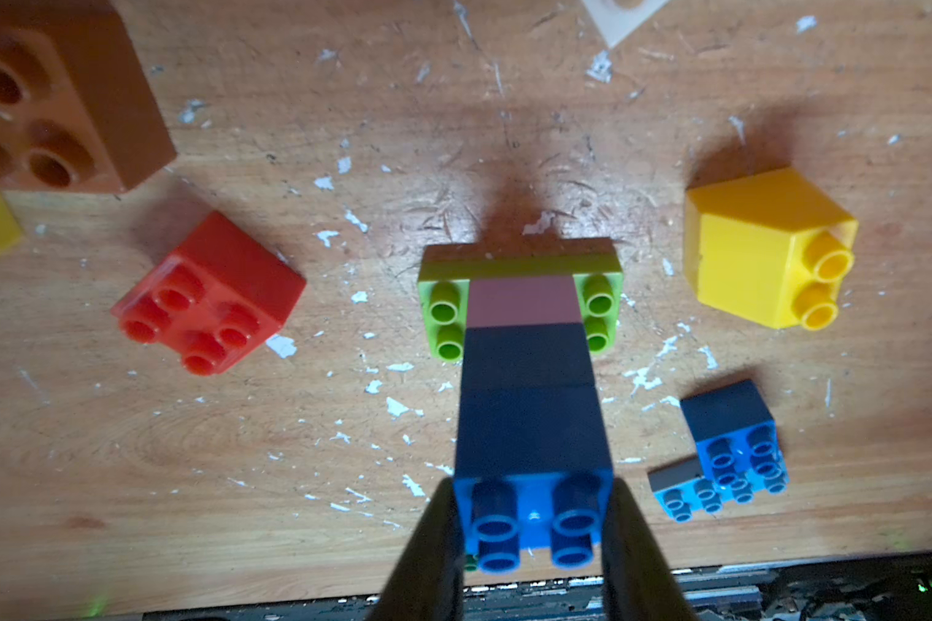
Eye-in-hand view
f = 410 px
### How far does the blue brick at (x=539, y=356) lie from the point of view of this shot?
10.0 centimeters

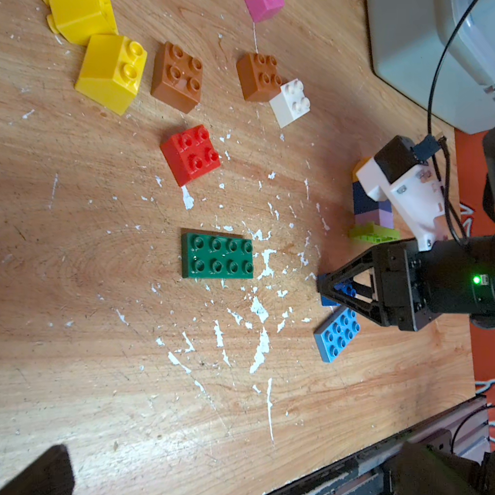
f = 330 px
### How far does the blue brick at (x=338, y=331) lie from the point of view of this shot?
34.4 centimeters

